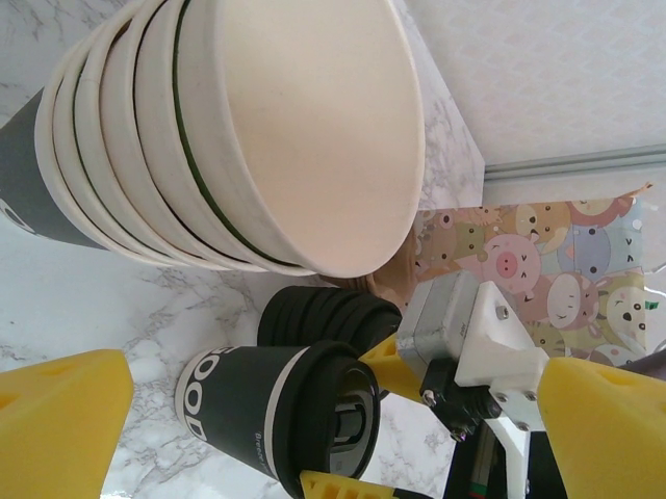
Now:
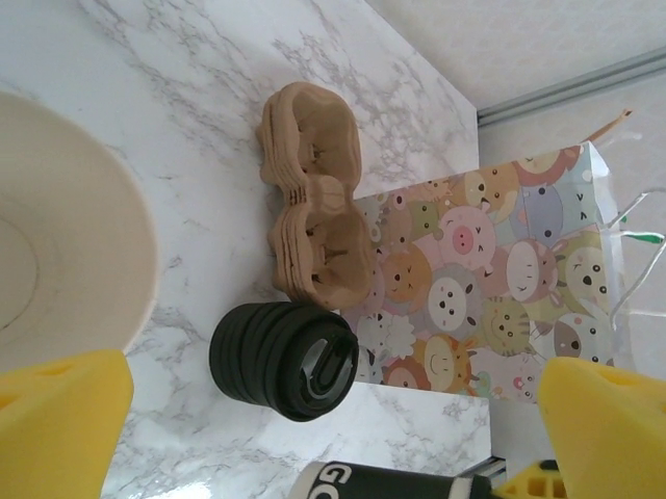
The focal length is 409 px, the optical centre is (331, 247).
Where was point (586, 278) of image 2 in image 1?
[626, 314]
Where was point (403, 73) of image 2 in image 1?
[440, 112]
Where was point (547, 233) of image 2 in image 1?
[593, 269]
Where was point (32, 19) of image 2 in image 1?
out of view
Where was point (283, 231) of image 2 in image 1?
hidden
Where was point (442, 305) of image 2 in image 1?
hidden
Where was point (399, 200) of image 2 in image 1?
[446, 219]
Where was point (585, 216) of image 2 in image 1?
[631, 259]
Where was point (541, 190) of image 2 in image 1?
[591, 231]
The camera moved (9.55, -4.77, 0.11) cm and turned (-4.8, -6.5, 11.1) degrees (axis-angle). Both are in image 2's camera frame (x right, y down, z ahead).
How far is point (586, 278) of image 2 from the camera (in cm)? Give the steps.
Same point in image 1: (626, 314)
Lens distortion: small
Without the rotation = (626, 314) rotated by (4.8, 6.5, -11.1) degrees = (706, 216)
Parallax in x = 706 - 586 = 120 px
Pixels from centre = 706 - 331 = 375 px
Depth = (focal length * move right - pixels from centre * move ahead) / parallax = (409 * 9.55 - 375 * 0.11) / 120 = (3905.95 - 41.25) / 120 = 3864.7 / 120 = 32.2 cm
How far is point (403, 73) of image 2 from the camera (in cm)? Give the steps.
Same point in image 1: (440, 112)
Lens distortion: small
Without the rotation = (440, 112) rotated by (4.8, 6.5, -11.1) degrees = (462, 43)
Parallax in x = 462 - 403 = 59 px
Pixels from centre = 462 - 331 = 131 px
Depth = (focal length * move right - pixels from centre * move ahead) / parallax = (409 * 9.55 - 131 * 0.11) / 59 = (3905.95 - 14.41) / 59 = 3891.54 / 59 = 66.0 cm
